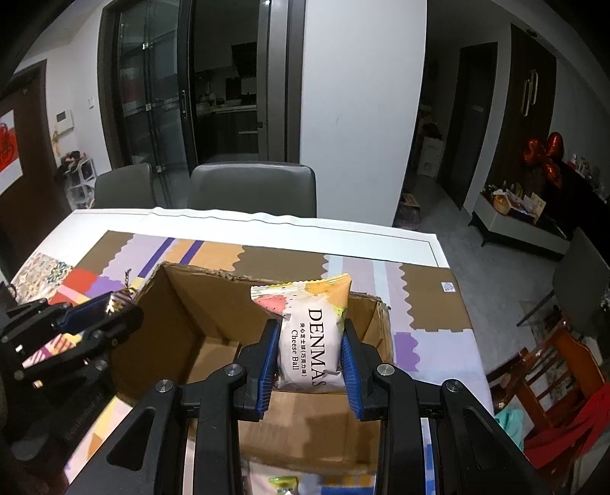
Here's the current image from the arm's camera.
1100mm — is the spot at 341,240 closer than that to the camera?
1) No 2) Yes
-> 2
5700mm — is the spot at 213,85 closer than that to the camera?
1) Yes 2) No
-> 1
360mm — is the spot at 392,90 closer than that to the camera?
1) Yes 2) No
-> 2
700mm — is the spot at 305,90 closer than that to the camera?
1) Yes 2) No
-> 2
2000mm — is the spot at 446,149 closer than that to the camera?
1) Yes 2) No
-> 2
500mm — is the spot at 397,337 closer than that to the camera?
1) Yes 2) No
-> 1
